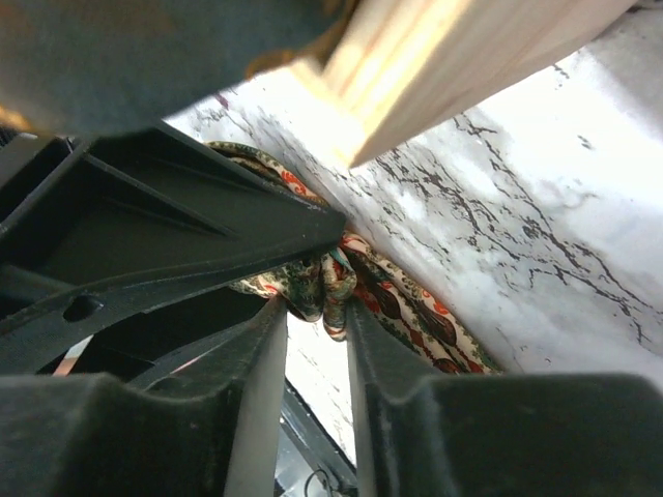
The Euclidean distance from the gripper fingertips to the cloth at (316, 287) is 0.8 cm.
